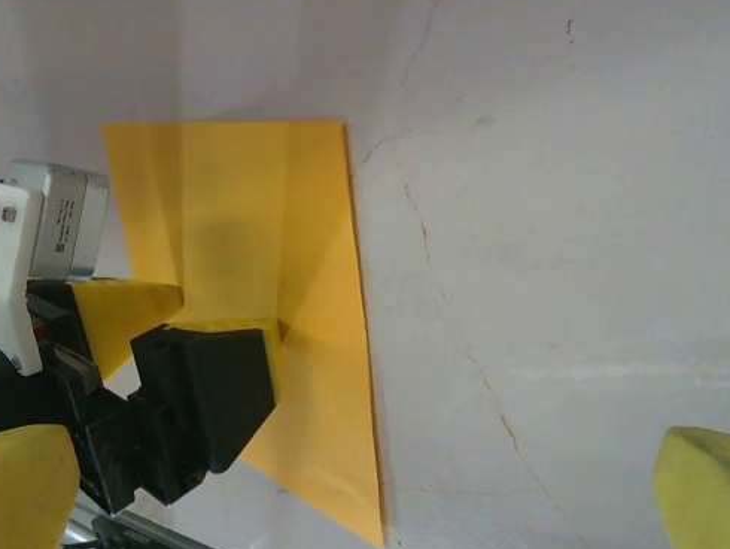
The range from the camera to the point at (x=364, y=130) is 0.207 meters.
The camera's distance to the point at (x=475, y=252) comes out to 0.193 meters.
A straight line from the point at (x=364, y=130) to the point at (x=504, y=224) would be 0.061 meters long.
